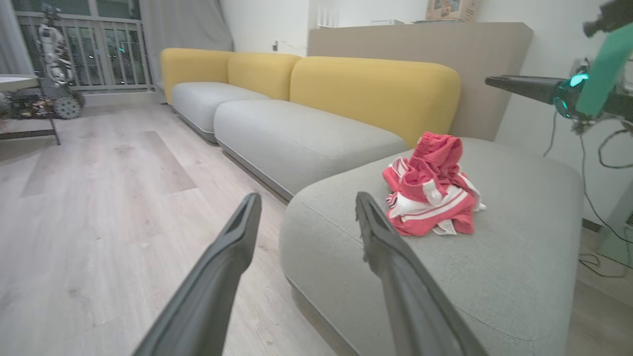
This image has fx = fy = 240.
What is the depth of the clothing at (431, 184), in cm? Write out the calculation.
Real size ≈ 15.0 cm
Opposite edges: (391, 189), (469, 180)
Size in pixels = √((469 - 391)² + (189 - 180)²) = 79 px
Depth = focal length · real size / size in pixels = 240 · 15.0 / 79 = 45.6 cm
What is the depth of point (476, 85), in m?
1.184
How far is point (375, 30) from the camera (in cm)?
156.0
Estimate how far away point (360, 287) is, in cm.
44.6
